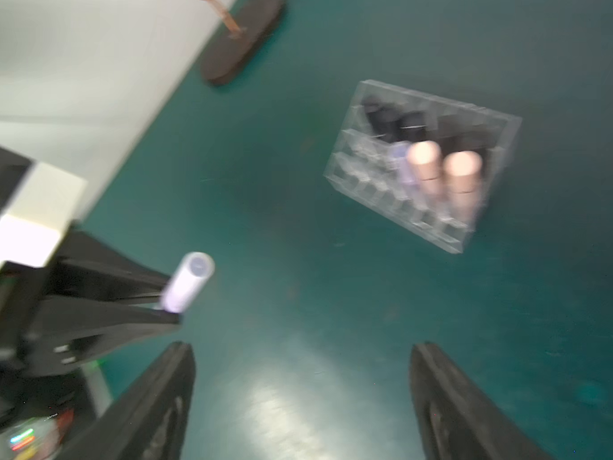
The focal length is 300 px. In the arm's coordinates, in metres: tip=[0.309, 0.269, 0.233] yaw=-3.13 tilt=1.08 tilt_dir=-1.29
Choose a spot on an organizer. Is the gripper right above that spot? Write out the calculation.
Organizer: pixel (445, 232)
Going straight down, the gripper lands at: (408, 379)
Error right in the image ≈ 0.057 m
Error up in the image ≈ 0.116 m
Image right, in the arm's axes = (cos(yaw), sin(yaw)) = (cos(-3.13), sin(-3.13)) = (-1.000, -0.012)
Image up, in the arm's axes = (-sin(yaw), cos(yaw)) = (0.012, -1.000)
Move = error right * image right + error up * image up = 0.057 * (-1.000, -0.012) + 0.116 * (0.012, -1.000) = (-0.056, -0.117) m
Goal = tip + move = (0.309, 0.269) + (-0.056, -0.117) = (0.253, 0.152) m
Length of the move = sqrt((-0.056)^2 + (-0.117)^2) = 0.130 m
Lined up (within 0.02 m)? 0.130 >= 0.02, so no
